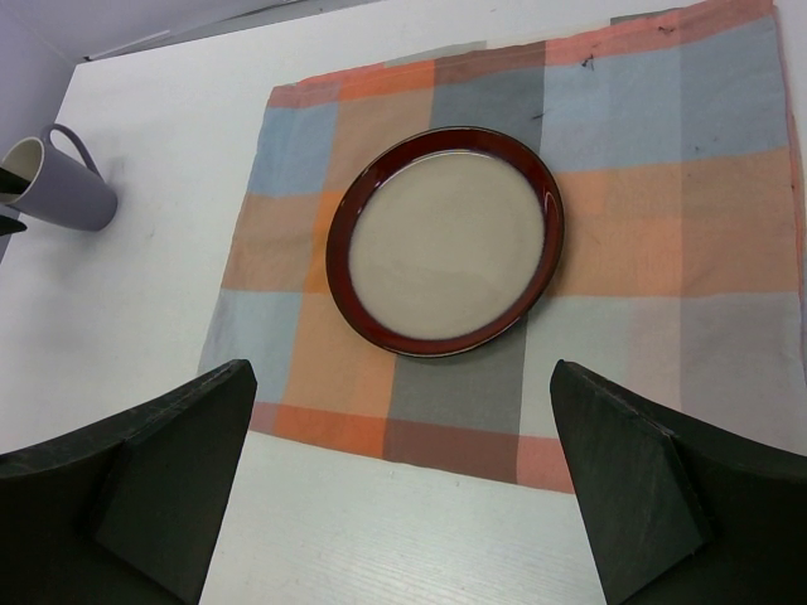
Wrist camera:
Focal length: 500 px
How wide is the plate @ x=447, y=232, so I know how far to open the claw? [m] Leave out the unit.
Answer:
0.203
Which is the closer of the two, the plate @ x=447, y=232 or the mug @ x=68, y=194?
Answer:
plate
